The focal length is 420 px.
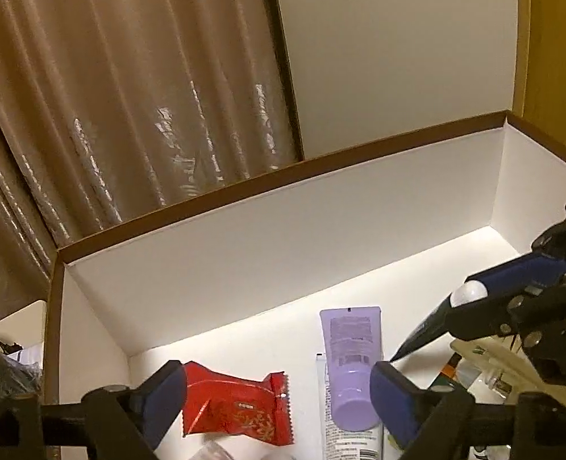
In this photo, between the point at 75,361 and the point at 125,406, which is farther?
the point at 75,361

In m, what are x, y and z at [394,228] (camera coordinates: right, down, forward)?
(0.085, -0.002, 0.318)

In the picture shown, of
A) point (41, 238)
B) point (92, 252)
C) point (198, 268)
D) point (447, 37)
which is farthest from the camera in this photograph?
point (41, 238)

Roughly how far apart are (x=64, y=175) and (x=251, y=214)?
1.05 metres

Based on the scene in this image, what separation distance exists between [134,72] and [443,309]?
1.09 meters

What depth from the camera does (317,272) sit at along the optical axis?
0.32 meters

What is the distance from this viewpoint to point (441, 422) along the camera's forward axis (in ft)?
0.25

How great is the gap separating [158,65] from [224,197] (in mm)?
942

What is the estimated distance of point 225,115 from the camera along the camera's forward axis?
3.926 feet

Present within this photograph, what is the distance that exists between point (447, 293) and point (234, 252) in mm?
168

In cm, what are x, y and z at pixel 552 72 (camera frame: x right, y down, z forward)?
(34.0, -20.8, 43.3)

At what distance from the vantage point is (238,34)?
1053 mm

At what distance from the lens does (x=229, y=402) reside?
0.23 meters

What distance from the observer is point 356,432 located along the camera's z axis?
220mm

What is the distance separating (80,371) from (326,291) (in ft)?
0.64

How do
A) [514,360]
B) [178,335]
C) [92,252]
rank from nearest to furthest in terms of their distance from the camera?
[514,360] → [92,252] → [178,335]

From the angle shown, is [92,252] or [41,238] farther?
[41,238]

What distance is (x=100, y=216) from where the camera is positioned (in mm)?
1224

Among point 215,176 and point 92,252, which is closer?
point 92,252

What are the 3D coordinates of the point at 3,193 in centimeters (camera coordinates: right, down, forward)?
(-78.0, -12.0, 99.8)

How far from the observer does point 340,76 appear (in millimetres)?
888

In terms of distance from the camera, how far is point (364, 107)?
2.773 ft

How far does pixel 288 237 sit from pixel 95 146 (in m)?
0.99
